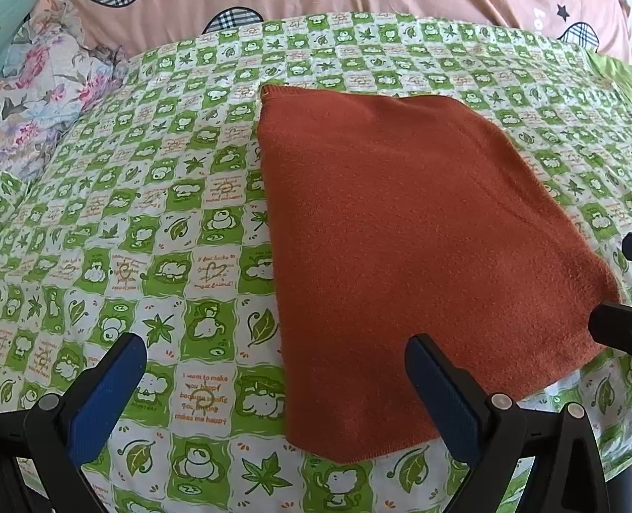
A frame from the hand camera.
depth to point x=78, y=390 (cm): 6.1
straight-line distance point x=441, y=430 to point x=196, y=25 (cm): 67.0
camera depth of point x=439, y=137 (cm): 24.2
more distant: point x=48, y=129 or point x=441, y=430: point x=48, y=129
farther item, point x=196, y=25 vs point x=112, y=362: point x=196, y=25
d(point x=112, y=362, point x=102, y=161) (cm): 38.0
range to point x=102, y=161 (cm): 33.5
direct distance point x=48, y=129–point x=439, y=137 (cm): 60.2
